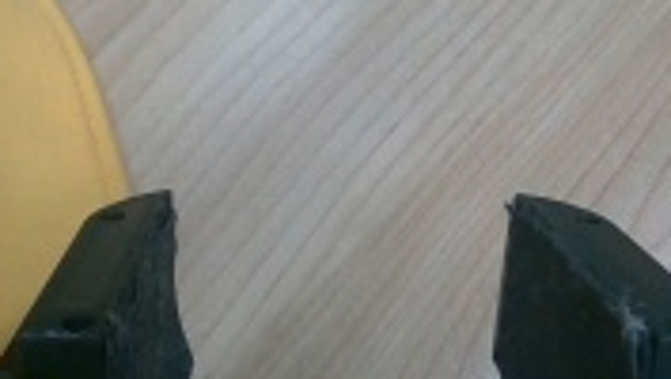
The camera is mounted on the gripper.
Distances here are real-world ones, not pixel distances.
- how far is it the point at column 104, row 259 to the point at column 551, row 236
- around 50 millimetres
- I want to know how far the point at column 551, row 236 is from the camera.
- around 95 millimetres
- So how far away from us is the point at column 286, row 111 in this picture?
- around 190 millimetres
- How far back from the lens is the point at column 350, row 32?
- around 200 millimetres
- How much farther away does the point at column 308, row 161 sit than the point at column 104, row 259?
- around 98 millimetres
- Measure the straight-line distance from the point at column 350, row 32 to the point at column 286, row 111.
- around 27 millimetres
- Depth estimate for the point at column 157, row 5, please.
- around 198 millimetres
